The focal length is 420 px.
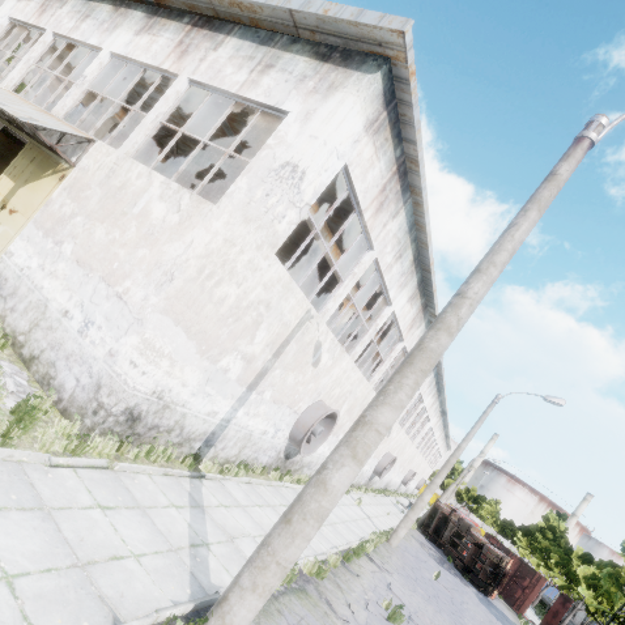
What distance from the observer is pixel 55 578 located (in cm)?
440

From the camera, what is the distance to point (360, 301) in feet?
69.4

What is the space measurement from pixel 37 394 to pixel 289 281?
232 inches

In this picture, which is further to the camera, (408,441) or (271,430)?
(408,441)

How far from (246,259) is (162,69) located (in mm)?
7030

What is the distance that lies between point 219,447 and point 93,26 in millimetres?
14341

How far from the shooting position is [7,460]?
18.5 feet

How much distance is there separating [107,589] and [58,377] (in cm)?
516

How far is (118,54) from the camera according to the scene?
12951mm

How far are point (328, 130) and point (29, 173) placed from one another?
911cm

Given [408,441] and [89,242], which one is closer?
[89,242]

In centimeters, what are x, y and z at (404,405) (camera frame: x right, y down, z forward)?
(119, 124, 552)

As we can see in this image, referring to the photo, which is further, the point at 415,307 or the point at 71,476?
the point at 415,307

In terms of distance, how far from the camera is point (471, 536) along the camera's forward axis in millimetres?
27863

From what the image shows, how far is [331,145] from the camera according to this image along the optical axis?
903 centimetres

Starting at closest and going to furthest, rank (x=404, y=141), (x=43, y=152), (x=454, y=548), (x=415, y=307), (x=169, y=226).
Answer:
(x=169, y=226) → (x=404, y=141) → (x=43, y=152) → (x=415, y=307) → (x=454, y=548)

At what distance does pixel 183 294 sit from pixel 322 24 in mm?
6637

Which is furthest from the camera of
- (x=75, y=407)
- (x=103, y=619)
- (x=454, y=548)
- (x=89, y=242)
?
(x=454, y=548)

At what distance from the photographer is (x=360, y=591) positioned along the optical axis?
10971mm

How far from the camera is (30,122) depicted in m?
10.1

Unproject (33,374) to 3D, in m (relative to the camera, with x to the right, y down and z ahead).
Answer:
(-6.17, 1.38, 8.75)

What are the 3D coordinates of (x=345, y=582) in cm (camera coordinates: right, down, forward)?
(88, 727, 1083)

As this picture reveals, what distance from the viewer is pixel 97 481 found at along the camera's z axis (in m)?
6.79
